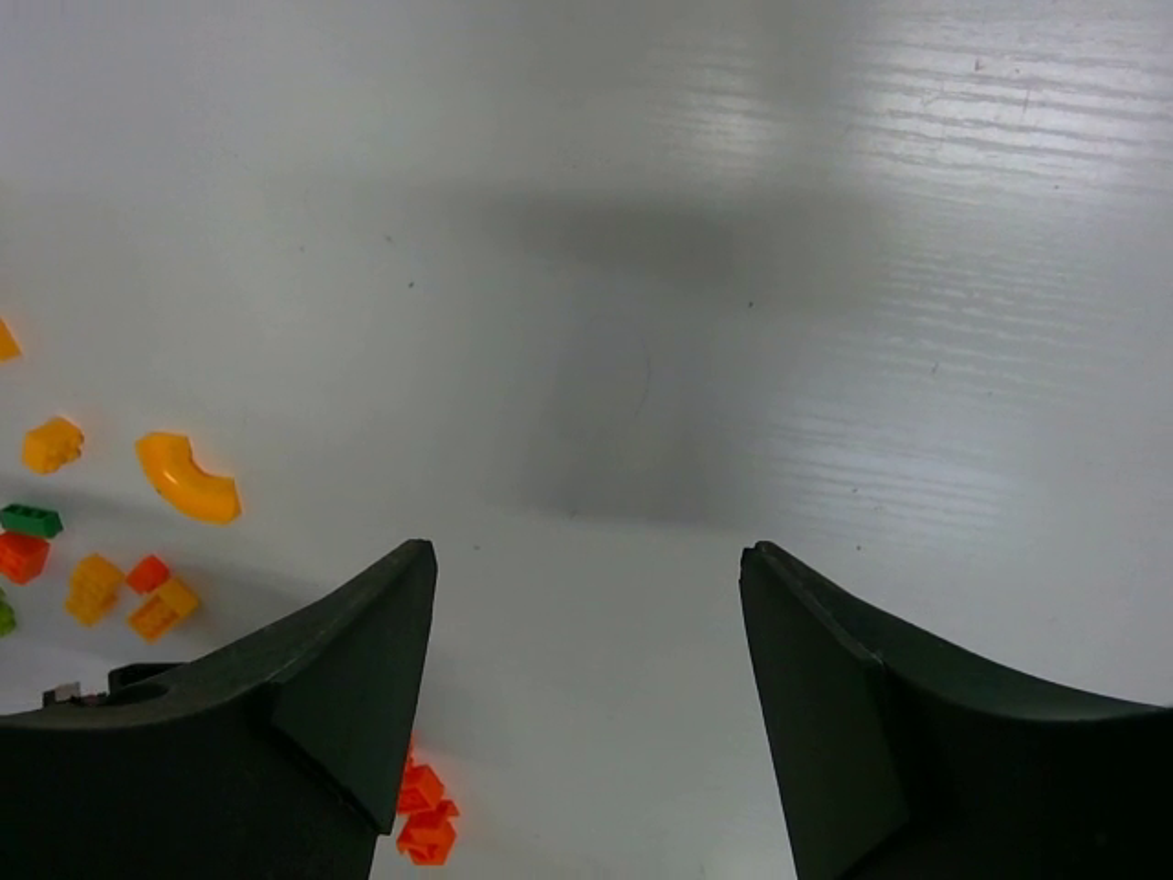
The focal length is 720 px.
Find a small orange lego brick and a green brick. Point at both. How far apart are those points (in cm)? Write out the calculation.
Small orange lego brick: at (50, 444), depth ≈ 27.1 cm
Green brick: at (19, 517), depth ≈ 30.4 cm
Offset in the image plane ≈ 4.9 cm
Depth offset = 30.4 - 27.1 = 3.3 cm
Total distance = √(offset in the image plane² + depth offset²) = √(4.9² + 3.3²) = 5.9 cm
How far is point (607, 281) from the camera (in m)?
0.203
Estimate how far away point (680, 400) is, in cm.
21.4
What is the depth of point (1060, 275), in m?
0.175
